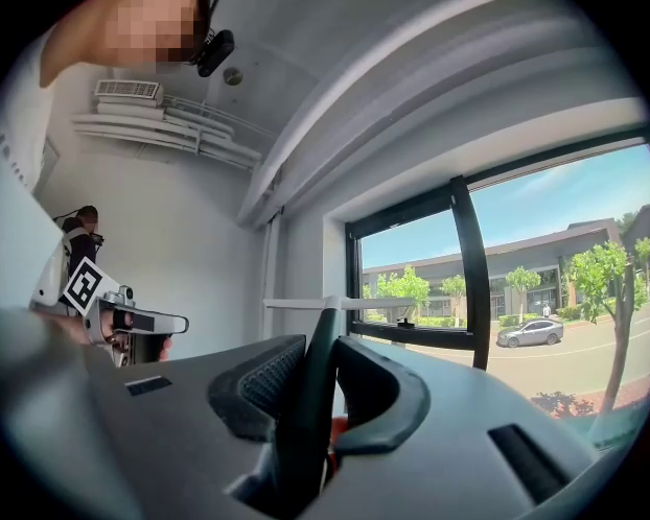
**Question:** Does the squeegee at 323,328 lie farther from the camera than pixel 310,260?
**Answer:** no

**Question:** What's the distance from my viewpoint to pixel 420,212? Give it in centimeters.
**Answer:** ~91.3 centimeters

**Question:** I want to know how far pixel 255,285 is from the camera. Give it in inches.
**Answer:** ~72.7 inches

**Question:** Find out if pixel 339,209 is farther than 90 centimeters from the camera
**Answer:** yes

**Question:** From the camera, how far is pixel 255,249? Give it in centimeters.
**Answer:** ~192.3 centimeters

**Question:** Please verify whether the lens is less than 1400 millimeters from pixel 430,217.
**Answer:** yes

